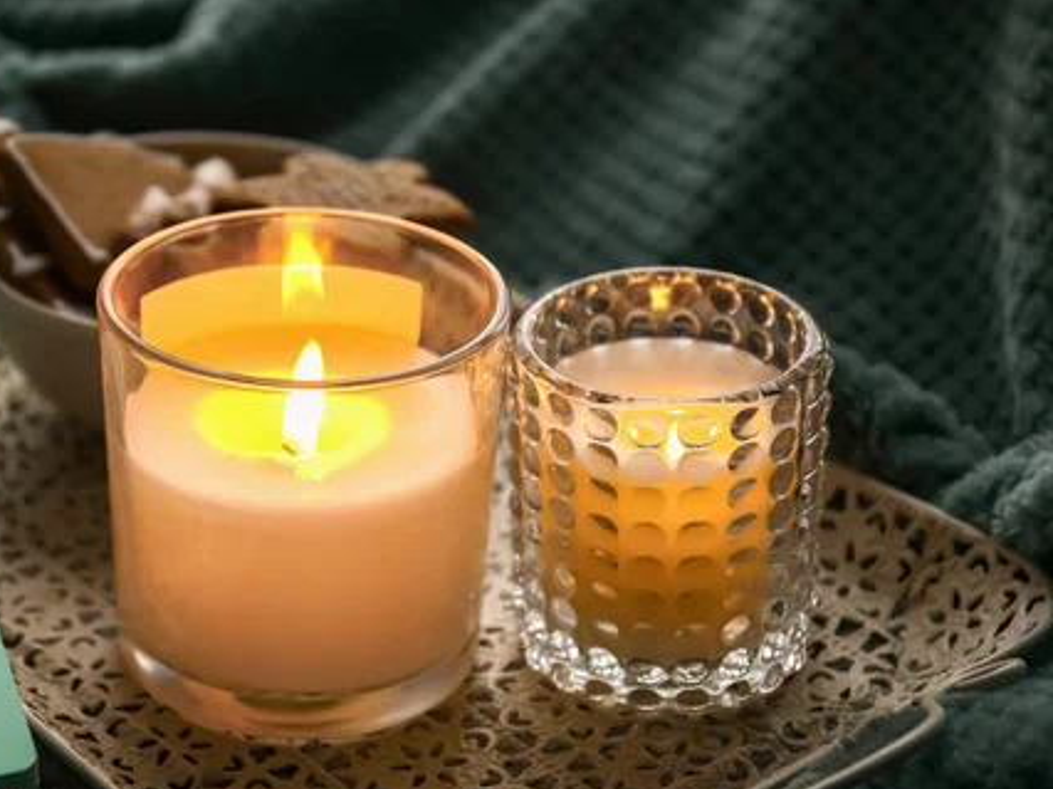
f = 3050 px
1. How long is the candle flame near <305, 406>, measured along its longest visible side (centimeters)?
Roughly 2.3cm.
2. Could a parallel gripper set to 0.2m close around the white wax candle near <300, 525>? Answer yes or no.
Yes.
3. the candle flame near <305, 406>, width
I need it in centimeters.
0.7cm wide.
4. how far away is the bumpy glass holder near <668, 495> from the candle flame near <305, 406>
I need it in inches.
Around 3.1in, point to point.
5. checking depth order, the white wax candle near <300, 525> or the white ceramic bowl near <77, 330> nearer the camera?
The white wax candle is in front.
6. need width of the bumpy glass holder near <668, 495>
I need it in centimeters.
I'd put it at 6.2cm.
